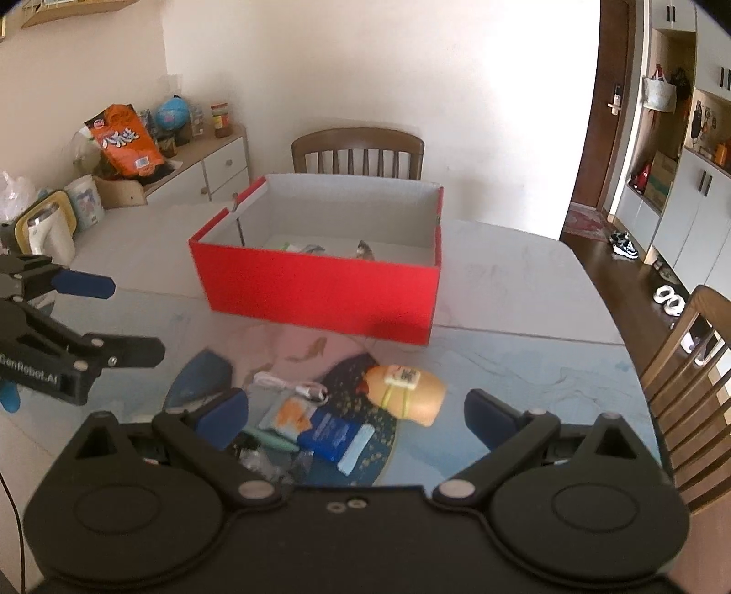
**Question:** After releasing the shoebox at pixel 250,275, which way in the camera image should the wrist move to get to the rounded orange-tan toy at pixel 410,392, right or left?
**Answer:** right

**Question:** Laying a cloth over one half of the frame, right or left, which half leaves the shoebox at pixel 250,275 covered?
**Answer:** left

